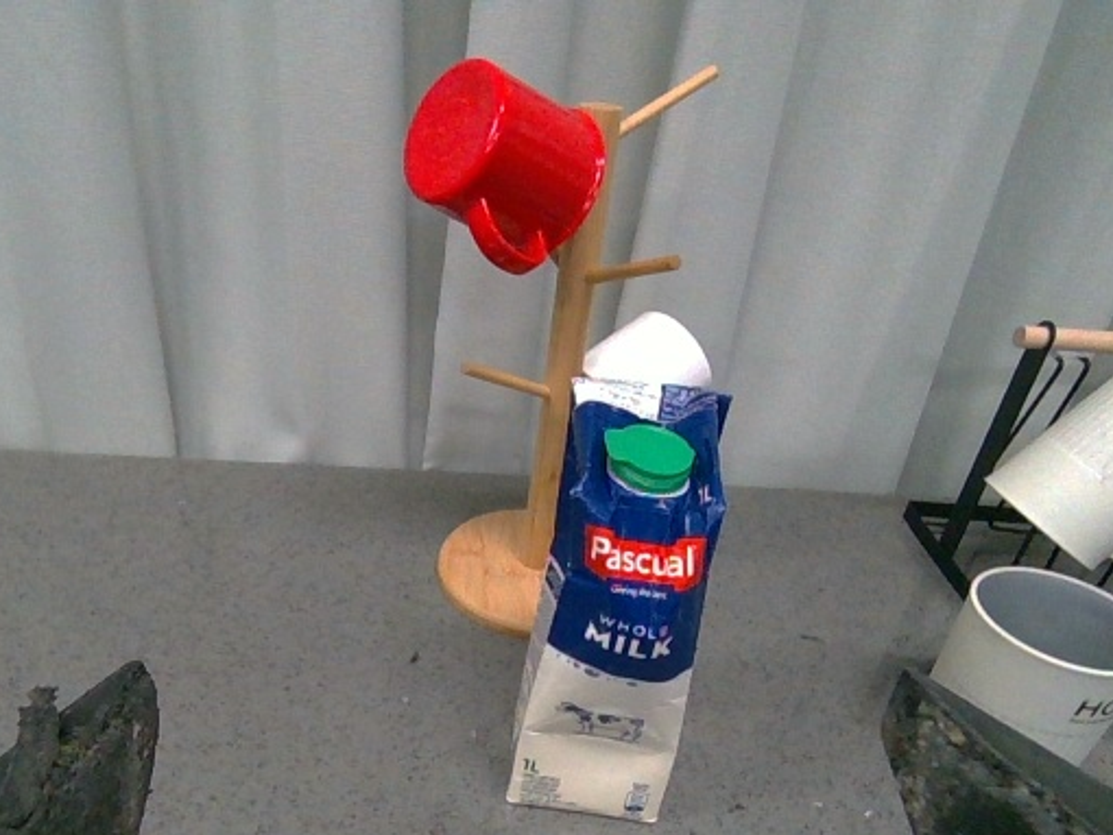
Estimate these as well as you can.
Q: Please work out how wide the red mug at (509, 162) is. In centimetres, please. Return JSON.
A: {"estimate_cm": 9.3}
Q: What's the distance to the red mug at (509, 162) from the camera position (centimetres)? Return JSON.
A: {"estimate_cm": 37.8}
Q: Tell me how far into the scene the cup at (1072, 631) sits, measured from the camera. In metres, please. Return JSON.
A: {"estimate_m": 0.453}
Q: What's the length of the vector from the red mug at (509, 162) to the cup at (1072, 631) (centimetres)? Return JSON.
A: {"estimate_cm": 37.7}
